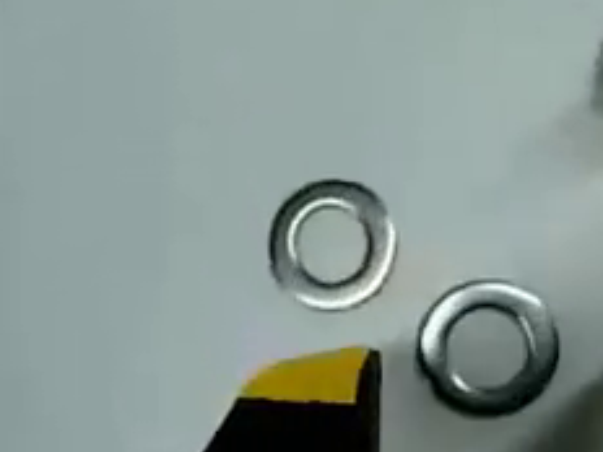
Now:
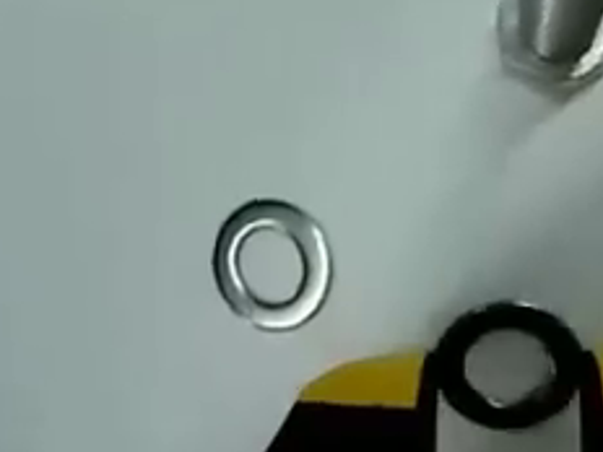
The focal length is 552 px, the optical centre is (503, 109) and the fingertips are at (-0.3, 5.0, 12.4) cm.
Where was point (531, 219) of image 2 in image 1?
[600, 242]
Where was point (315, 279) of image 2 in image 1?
[377, 265]
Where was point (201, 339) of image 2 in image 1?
[236, 305]
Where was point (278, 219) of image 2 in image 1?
[350, 201]
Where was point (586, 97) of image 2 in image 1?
out of view
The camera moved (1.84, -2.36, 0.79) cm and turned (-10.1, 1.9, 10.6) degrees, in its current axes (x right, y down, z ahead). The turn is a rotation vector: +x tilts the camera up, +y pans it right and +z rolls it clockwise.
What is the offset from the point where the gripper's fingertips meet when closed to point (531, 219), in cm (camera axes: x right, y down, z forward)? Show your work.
In image 1: (600, 242)
Lens distortion: small
With the camera's turn undone = (600, 242) rotated by (10.1, -1.9, -10.6) degrees = (593, 125)
Disparity in y = 125 - 219 = -94 px
Pixels from centre = 125 - 109 = 16 px
Depth = (focal length * move down - pixels from centre * move ahead) / disparity = (552 * (-2.36) - 16 * 0.79) / (-94) = (-1302.72 - 12.64) / (-94) = -1315.36 / (-94) = 14.0 cm
Right of the camera = (x - centre x) * depth / focal length = (531 - 503) * 14.0 / 552 = 0.7 cm
Down from the camera = (y - centre y) * depth / focal length = (219 - 109) * 14.0 / 552 = 2.8 cm
From the fingertips = (right, down, depth) - fingertips = (0.7, 2.8, 14.0) - (-0.3, 5.0, 12.4) = (1.0, -2.2, 1.6) cm
Between the fingers? no
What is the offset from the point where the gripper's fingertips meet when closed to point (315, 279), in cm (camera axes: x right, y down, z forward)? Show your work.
In image 1: (377, 265)
Lens distortion: large, but it mostly cancels out here
With the camera's turn undone = (377, 265) rotated by (10.1, -1.9, -10.6) degrees = (384, 186)
Disparity in y = 186 - 279 = -93 px
Pixels from centre = 186 - 109 = 77 px
Depth = (focal length * move down - pixels from centre * move ahead) / disparity = (552 * (-2.36) - 77 * 0.79) / (-93) = (-1302.72 - 60.83) / (-93) = -1363.55 / (-93) = 14.7 cm
Right of the camera: about -5.4 cm
Down from the camera: about 4.9 cm
From the fingertips = (right, down, depth) - fingertips = (-5.4, 4.9, 14.7) - (-0.3, 5.0, 12.4) = (-5.1, -0.1, 2.3) cm
Between the fingers? no
